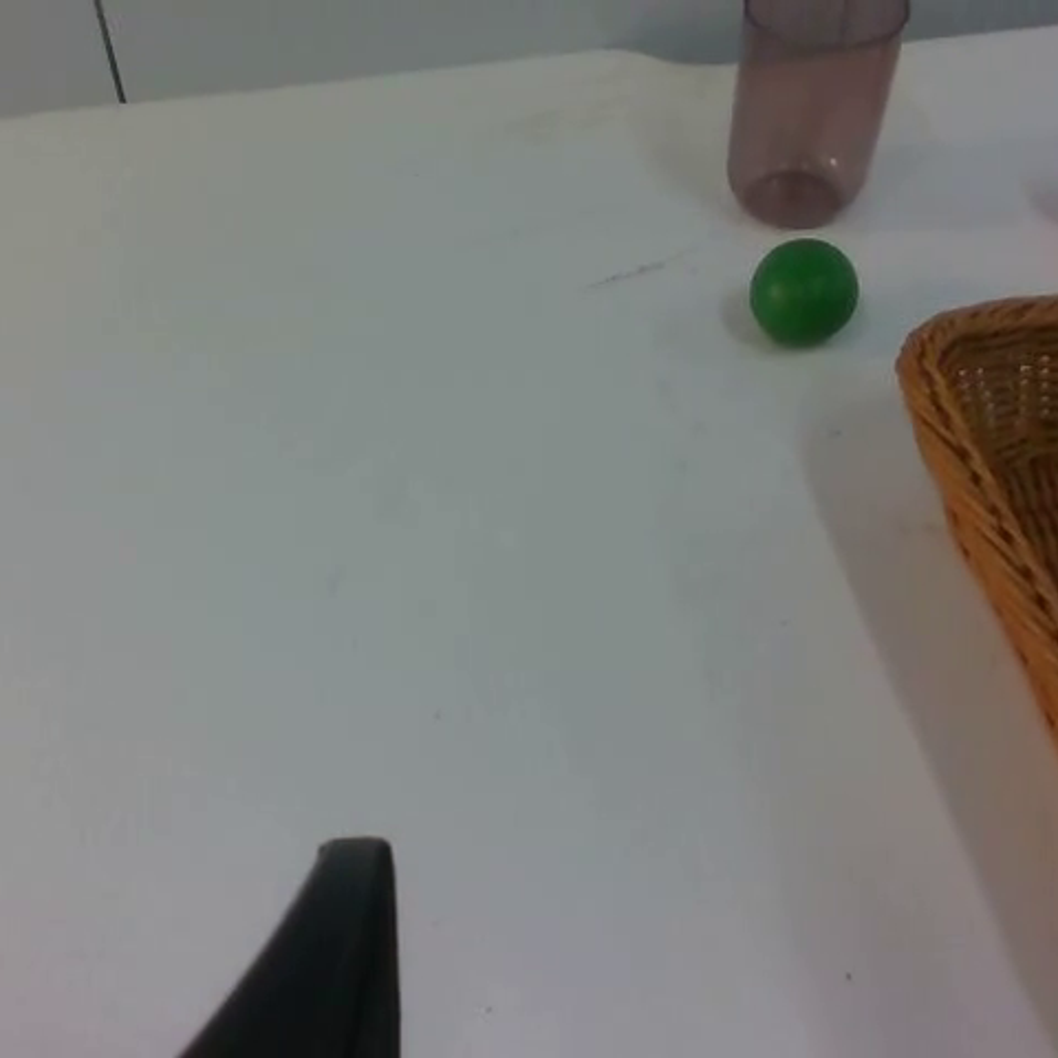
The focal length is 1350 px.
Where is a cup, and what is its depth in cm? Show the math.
Pixel: (818, 56)
Endpoints: (734, 102), (880, 118)
Apparent size = √((880 - 734)² + (118 - 102)²) = 147 px
True size ≈ 6.6 cm
Depth = focal length · true size / apparent size = 1350 · 6.6 / 147 = 60.6 cm
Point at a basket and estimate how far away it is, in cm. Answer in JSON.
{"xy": [1015, 384], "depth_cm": 52.2}
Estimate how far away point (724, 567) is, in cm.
52.0
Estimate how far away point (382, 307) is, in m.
0.64
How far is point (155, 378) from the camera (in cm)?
61.9
